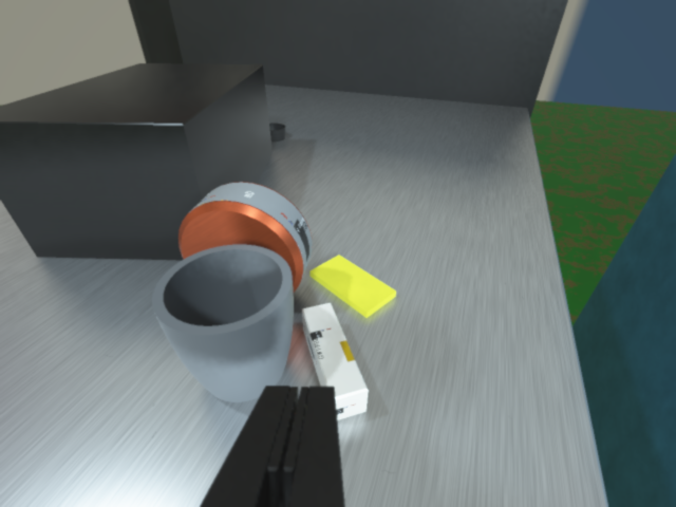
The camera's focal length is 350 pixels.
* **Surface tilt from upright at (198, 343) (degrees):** 1
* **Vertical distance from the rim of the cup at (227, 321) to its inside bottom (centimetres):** 6
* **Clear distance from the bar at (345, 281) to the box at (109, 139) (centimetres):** 8
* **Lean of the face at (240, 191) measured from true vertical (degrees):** 88
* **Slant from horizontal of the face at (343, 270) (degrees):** 0
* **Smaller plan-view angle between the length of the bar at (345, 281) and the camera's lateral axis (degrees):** 47
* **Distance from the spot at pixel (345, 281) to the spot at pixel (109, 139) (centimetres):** 19
